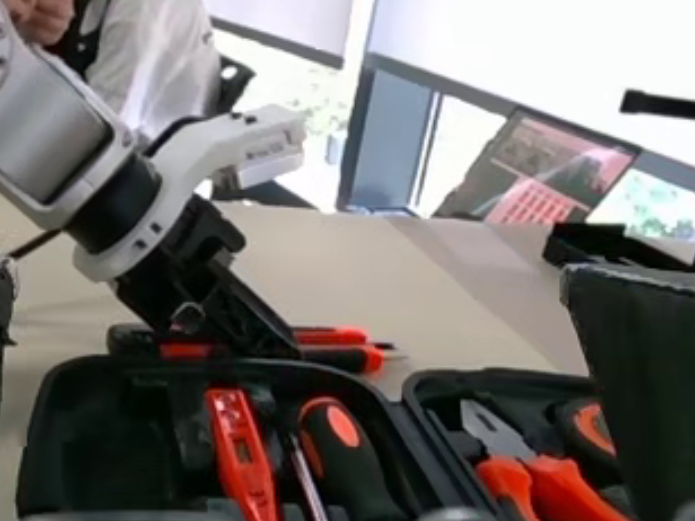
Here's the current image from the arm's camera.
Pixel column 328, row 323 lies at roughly 0.521 m from the camera.
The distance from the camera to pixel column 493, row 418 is 0.400 m.
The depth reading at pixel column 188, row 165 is 0.380 m.
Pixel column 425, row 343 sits 0.523 m from the camera.
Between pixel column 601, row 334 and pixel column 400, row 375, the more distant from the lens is pixel column 400, row 375.
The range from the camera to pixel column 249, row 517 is 0.299 m.
